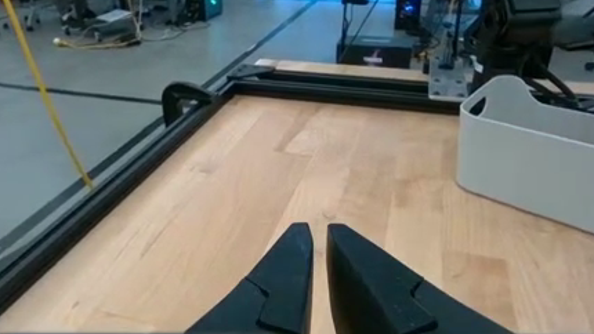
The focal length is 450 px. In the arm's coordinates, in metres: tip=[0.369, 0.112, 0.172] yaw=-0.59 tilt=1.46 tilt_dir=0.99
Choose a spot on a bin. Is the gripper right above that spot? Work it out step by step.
Bin: at (576, 170)
Spot straight below the gripper: below the image
Gap right in the image ≈ 0.233 m
Gap up in the image ≈ 0.235 m
Image right, in the arm's axes = (cos(yaw), sin(yaw)) = (cos(-0.59), sin(-0.59)) = (0.831, -0.556)
Image up, in the arm's axes = (-sin(yaw), cos(yaw)) = (0.556, 0.831)
Move = gap right × image right + gap up × image up = 0.233 × (0.831, -0.556) + 0.235 × (0.556, 0.831) = (0.324, 0.066) m
Target = tip + move = (0.369, 0.112) + (0.324, 0.066) = (0.693, 0.178) m
Length of the move = √(0.324² + 0.066²) = 0.331 m
Lined up (within 0.02 m)? 0.331 ≥ 0.02, so no
